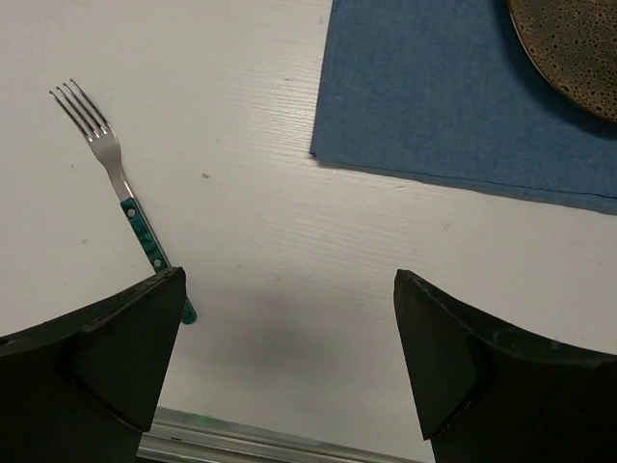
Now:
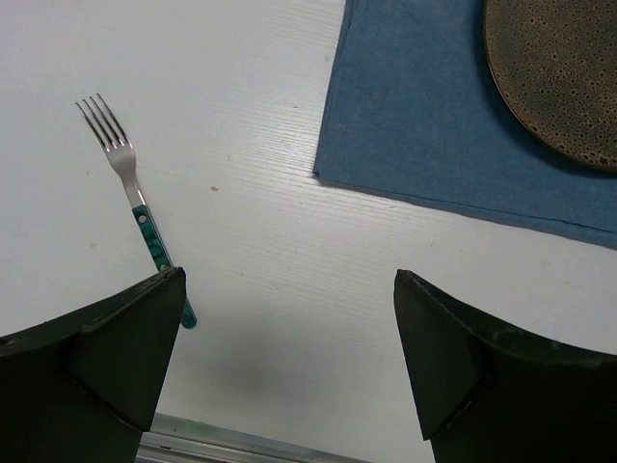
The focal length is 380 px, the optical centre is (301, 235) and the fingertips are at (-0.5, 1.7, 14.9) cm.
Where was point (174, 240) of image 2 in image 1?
[167, 233]
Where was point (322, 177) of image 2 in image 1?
[320, 158]
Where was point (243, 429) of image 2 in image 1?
[251, 422]
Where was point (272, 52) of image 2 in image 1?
[259, 18]
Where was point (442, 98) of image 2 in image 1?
[456, 59]
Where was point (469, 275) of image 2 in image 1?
[488, 259]
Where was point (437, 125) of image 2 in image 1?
[449, 91]
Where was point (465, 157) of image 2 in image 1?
[482, 126]
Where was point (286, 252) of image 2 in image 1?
[286, 241]
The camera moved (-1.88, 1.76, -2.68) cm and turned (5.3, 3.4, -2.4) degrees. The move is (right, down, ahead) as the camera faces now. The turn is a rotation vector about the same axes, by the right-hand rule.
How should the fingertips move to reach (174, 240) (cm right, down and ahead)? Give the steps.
Same point in image 1: (167, 233)
Lens distortion: small
With the camera's turn undone = (167, 233) rotated by (-5.3, -3.4, 2.4) degrees = (140, 262)
Shift in x = 140 − 174 = -34 px
Pixels from centre = 140 − 301 = -161 px
Depth = (focal length × move right − pixels from centre × move ahead) ÷ shift = (380 × (-1.88) − (-161) × (-2.68)) ÷ (-34) = (-714.4 − 431.48) ÷ (-34) = -1145.88 ÷ (-34) = 33.7 cm
Right of the camera = (x − centre x) × depth ÷ focal length = (174 − 301) × 33.7 ÷ 380 = -11.3 cm
Down from the camera = (y − centre y) × depth ÷ focal length = (240 − 235) × 33.7 ÷ 380 = 0.4 cm
From the fingertips = (right, down, depth) − fingertips = (-11.3, 0.4, 33.7) − (-0.5, 1.7, 14.9) = (-10.8, -1.3, 18.8) cm
Is that point where the fingertips would close? no
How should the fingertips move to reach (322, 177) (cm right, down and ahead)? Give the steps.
Same point in image 1: (320, 158)
Lens distortion: small
With the camera's turn undone = (320, 158) rotated by (-5.3, -3.4, 2.4) degrees = (300, 194)
Shift in x = 300 − 322 = -22 px
Pixels from centre = 300 − 301 = -1 px
Depth = (focal length × move right − pixels from centre × move ahead) ÷ shift = (380 × (-1.88) − (-1) × (-2.68)) ÷ (-22) = (-714.4 − 2.68) ÷ (-22) = -717.08 ÷ (-22) = 32.6 cm
Right of the camera = (x − centre x) × depth ÷ focal length = (322 − 301) × 32.6 ÷ 380 = 1.8 cm
Down from the camera = (y − centre y) × depth ÷ focal length = (177 − 235) × 32.6 ÷ 380 = -5.0 cm
From the fingertips = (right, down, depth) − fingertips = (1.8, -5.0, 32.6) − (-0.5, 1.7, 14.9) = (2.3, -6.7, 17.7) cm
Is that point where the fingertips would close? no
